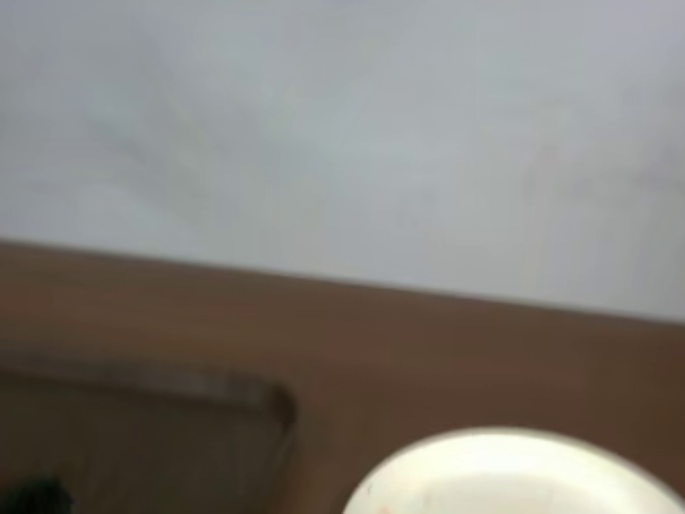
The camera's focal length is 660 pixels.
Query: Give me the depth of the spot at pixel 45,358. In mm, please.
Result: Approximately 516 millimetres
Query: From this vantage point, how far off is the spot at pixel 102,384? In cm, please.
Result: Approximately 49.6 centimetres
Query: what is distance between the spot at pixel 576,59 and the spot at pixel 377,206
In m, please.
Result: Approximately 0.221 metres
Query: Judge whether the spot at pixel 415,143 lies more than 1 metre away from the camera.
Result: No
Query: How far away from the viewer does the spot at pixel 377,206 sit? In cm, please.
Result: Approximately 63.6 centimetres
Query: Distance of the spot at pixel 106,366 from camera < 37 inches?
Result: Yes
